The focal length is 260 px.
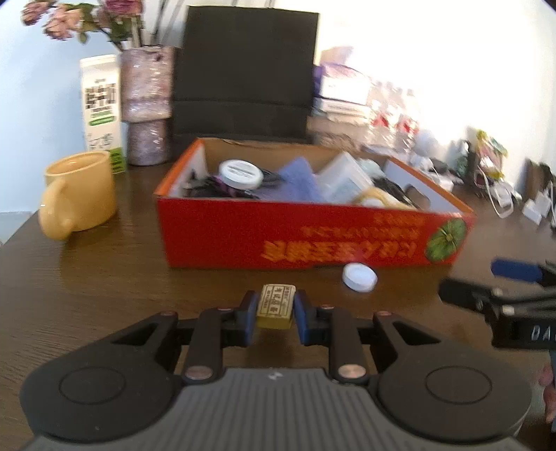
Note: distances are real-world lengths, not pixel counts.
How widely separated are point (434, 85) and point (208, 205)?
73.6 centimetres

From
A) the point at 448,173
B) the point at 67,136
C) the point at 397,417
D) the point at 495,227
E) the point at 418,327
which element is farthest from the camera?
the point at 448,173

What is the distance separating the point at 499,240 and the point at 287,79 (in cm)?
49.3

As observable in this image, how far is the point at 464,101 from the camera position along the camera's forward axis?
1.964 feet

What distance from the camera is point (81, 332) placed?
0.143 m

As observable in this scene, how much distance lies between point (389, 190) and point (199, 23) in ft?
1.430

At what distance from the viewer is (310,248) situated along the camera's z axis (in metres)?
0.226

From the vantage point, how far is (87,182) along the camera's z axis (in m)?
0.237

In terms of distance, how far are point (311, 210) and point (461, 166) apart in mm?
742

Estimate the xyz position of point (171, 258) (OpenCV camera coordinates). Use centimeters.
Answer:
(-9.4, 2.9, 21.6)

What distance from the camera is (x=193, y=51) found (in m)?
0.383

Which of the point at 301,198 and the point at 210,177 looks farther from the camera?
the point at 301,198

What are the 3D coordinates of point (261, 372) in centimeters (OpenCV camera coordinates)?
(-0.4, 3.7, 5.8)

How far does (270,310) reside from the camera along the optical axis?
0.131 metres

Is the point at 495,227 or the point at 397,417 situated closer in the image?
the point at 397,417

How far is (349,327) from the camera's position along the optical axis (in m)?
0.084

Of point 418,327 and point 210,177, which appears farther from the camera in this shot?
point 210,177

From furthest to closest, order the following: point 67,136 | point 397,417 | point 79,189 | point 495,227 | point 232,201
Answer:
point 67,136
point 495,227
point 79,189
point 232,201
point 397,417

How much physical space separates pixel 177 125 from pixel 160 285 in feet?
1.165

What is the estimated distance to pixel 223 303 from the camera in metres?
0.197

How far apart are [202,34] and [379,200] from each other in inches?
16.53

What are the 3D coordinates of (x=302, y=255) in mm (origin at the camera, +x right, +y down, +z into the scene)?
(21, 26, 229)

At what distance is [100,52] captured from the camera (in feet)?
1.325
